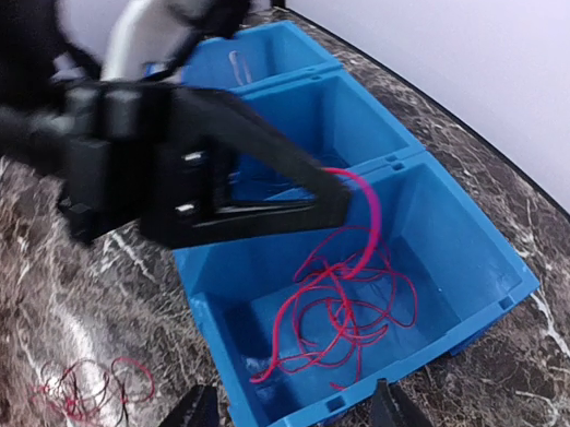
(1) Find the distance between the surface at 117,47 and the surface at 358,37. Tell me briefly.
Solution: Somewhere around 63.2 cm.
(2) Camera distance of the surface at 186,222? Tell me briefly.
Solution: 14.5 cm or so.
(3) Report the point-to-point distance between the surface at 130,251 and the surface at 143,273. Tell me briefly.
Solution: roughly 3.6 cm
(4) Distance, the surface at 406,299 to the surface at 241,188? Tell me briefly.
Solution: That's roughly 22.6 cm.
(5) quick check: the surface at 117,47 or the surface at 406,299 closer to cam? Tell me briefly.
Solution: The surface at 117,47 is the nearer one.
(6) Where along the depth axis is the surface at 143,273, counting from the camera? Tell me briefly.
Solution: Approximately 38.3 cm.
